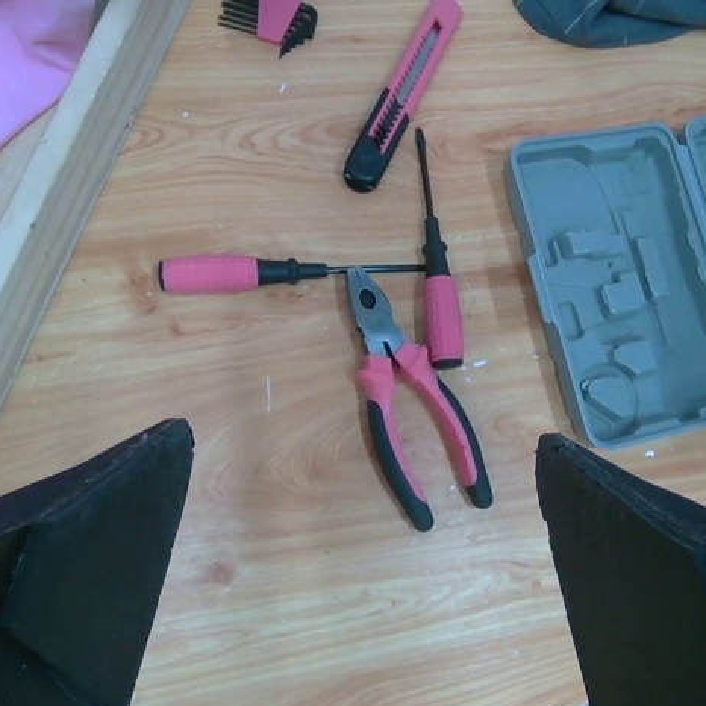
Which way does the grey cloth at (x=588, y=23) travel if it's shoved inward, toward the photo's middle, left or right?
left
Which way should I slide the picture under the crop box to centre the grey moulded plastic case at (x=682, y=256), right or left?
left
